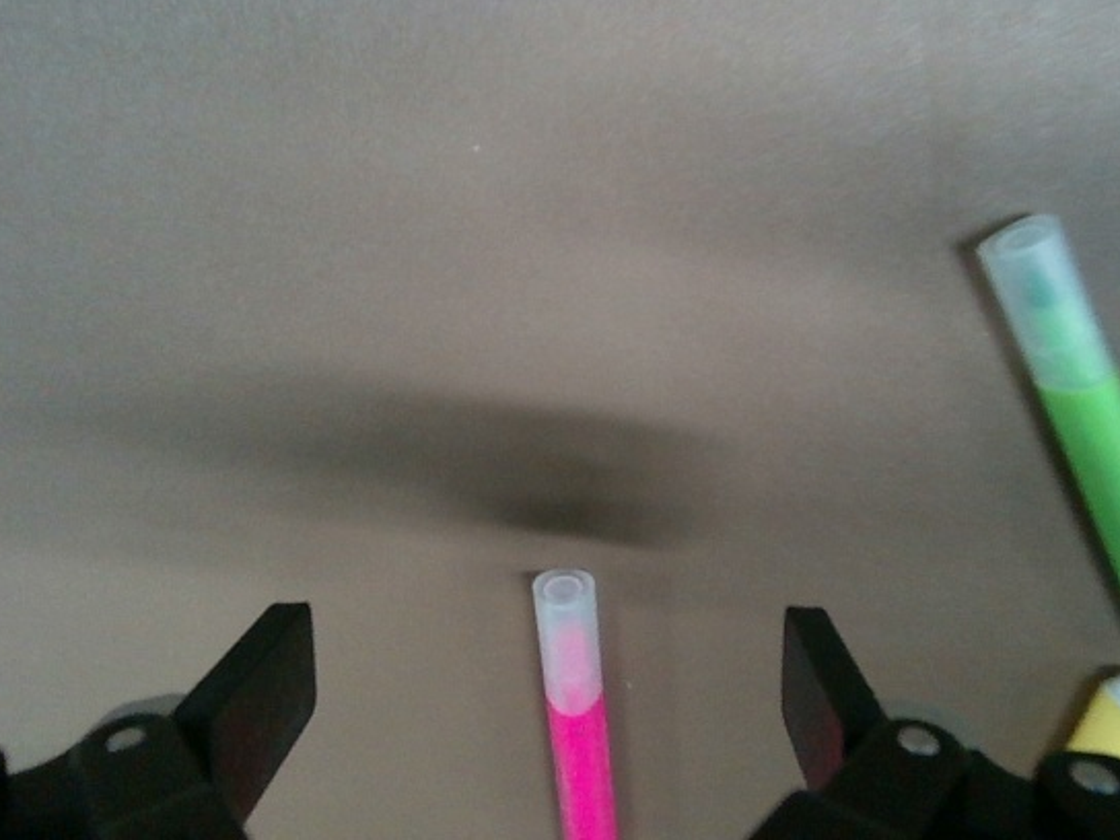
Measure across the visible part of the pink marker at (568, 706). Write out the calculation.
Actual size ≈ 1.4 cm
Edge pixels: (548, 708), (601, 703)
Size in the image = √((601 - 548)² + (708 - 703)²) = 53 px
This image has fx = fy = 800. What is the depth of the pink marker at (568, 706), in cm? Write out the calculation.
Distance = focal length × actual size / size in the image = 800 × 1.4 / 53 = 21.1 cm
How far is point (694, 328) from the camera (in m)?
0.175
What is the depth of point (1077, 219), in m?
0.162
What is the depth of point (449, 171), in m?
0.164
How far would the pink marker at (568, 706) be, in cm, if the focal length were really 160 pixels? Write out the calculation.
Distance = focal length × actual size / size in the image = 160 × 1.4 / 53 = 4.2 cm
